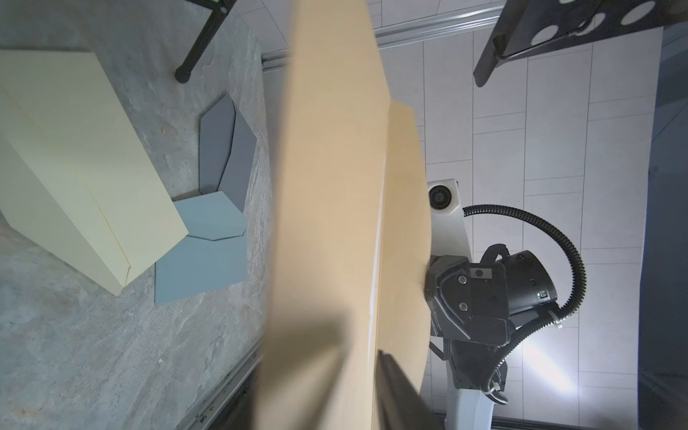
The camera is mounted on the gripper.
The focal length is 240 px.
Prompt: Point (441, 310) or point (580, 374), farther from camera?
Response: point (580, 374)

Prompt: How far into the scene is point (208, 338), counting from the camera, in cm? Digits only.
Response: 41.6

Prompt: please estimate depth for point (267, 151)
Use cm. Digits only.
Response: 65.0

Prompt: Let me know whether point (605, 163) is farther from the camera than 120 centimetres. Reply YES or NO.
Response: NO

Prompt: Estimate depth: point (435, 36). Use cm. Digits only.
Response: 61.2

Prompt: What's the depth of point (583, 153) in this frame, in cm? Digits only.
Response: 58.9

